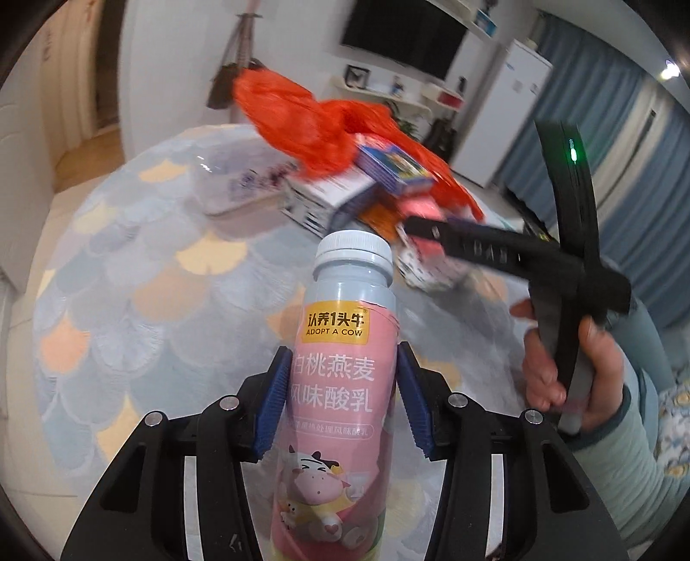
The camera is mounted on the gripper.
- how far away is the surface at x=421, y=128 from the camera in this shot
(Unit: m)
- Looks like 2.201 m.
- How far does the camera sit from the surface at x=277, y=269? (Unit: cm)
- Estimated at 19.2 cm.
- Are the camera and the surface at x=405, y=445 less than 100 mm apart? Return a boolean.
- False
